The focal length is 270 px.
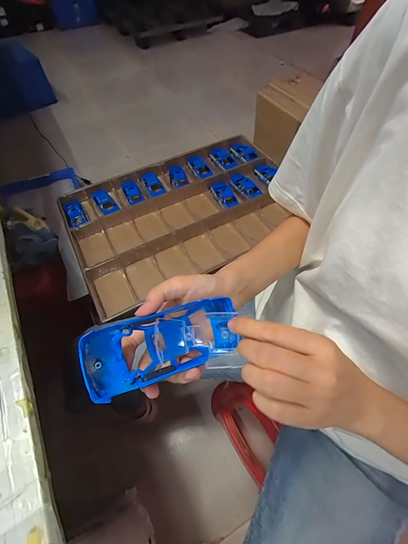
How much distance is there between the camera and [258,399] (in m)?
0.180

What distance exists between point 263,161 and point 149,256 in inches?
19.62

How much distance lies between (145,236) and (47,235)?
0.800 ft

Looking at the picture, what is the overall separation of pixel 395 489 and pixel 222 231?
1.980 feet

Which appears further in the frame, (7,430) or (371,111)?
(7,430)

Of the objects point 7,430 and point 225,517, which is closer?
point 7,430

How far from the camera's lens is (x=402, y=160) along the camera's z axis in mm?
196

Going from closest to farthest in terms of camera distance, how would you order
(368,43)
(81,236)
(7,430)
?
1. (368,43)
2. (7,430)
3. (81,236)

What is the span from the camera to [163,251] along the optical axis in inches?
28.56

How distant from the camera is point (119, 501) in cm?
76.5

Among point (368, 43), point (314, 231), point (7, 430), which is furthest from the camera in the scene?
point (314, 231)

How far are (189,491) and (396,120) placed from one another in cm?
96.3

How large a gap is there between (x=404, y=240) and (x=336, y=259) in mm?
67

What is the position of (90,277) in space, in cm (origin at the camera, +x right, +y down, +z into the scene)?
(-27.6, 1.4, 66.8)

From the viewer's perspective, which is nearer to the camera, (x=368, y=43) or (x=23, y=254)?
(x=368, y=43)

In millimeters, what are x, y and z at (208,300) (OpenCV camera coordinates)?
(4, 26, 248)

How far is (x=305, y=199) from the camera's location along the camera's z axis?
35.0 centimetres

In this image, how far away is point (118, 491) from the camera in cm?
78.7

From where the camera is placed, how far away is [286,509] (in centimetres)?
37.3

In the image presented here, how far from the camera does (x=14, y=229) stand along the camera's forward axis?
659mm

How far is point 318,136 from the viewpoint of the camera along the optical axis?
0.917ft

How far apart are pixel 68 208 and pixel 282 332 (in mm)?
764

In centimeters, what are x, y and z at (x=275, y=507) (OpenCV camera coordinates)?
(10.0, 33.1, 38.4)
